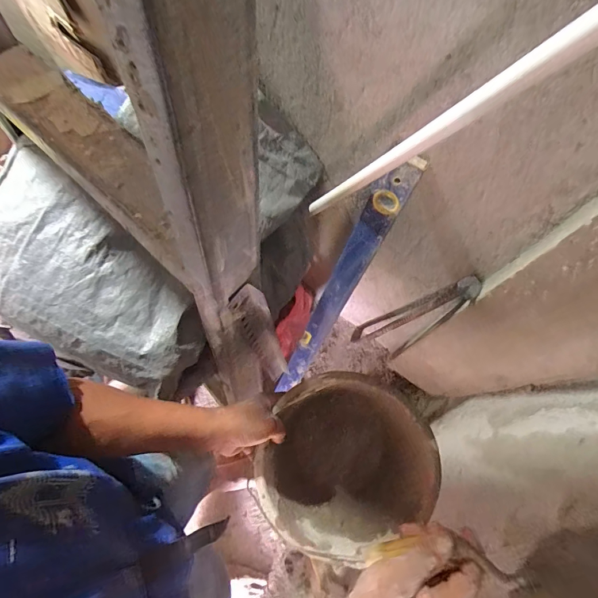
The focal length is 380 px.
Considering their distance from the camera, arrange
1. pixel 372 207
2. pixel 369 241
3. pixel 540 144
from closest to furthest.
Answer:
pixel 540 144, pixel 372 207, pixel 369 241

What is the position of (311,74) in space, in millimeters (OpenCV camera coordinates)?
(17, -300, 512)

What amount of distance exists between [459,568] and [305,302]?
2.693ft

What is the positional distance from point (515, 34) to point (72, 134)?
0.45 m

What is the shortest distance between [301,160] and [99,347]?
0.43m

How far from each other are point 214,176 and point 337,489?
0.59 m

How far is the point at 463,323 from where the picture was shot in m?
0.71

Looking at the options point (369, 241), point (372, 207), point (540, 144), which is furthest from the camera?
point (369, 241)

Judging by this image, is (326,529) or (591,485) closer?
(591,485)

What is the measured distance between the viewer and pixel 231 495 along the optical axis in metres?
1.22

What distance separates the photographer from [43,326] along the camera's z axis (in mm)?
483

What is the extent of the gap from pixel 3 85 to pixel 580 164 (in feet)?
2.10

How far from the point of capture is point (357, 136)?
0.55 m

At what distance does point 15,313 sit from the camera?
479mm

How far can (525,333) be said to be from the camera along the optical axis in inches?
23.95

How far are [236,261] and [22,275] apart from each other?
28.8 cm

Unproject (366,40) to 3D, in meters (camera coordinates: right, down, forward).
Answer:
(0.074, -0.282, 0.418)

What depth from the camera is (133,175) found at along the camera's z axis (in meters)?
0.42

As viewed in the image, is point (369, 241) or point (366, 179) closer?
point (366, 179)

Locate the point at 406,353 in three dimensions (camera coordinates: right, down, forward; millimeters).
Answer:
(314, 159, 1122)

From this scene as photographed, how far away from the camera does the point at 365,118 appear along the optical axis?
0.51 metres

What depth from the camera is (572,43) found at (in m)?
0.23

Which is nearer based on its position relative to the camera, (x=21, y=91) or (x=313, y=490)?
(x=21, y=91)
